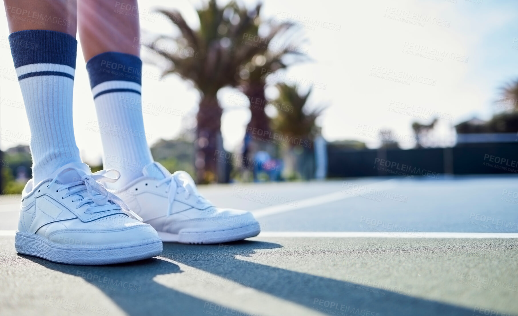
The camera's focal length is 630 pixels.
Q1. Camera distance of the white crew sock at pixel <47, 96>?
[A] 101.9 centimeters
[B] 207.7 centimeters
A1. A

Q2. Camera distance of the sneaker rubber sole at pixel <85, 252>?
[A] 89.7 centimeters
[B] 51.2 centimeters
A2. A

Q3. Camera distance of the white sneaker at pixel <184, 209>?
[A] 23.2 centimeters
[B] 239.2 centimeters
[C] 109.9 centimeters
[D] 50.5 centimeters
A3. C

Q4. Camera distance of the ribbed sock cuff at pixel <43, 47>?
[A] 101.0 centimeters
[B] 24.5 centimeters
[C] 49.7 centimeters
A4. A

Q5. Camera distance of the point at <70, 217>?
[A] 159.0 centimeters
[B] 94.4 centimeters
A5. B

